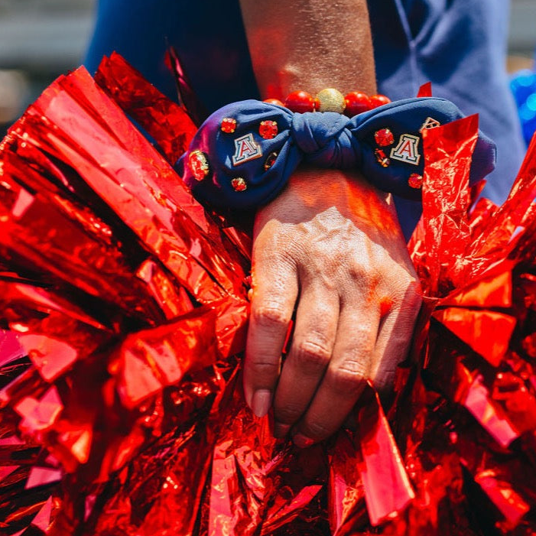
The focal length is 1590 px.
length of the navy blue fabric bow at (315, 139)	0.17 metres.
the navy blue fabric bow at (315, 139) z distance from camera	0.84 metres.
